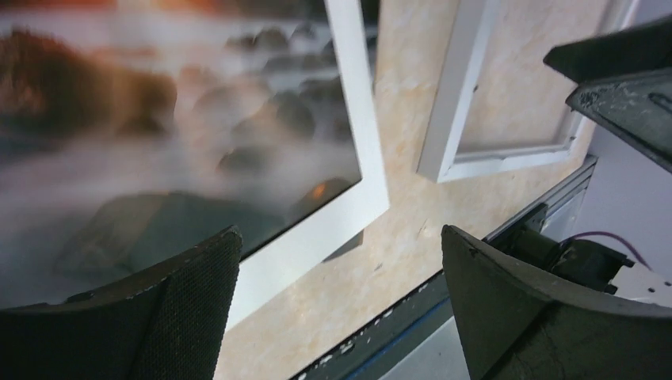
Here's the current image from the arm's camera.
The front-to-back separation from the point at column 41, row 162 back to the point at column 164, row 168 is 34mm.
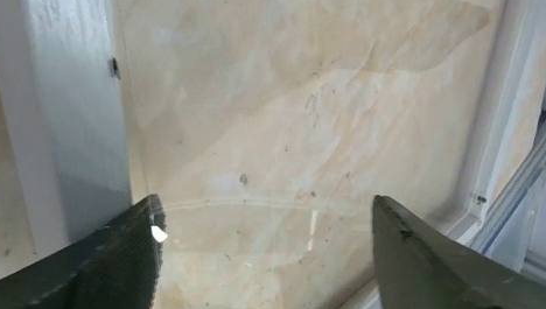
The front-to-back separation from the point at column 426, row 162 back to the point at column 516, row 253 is 381mm.
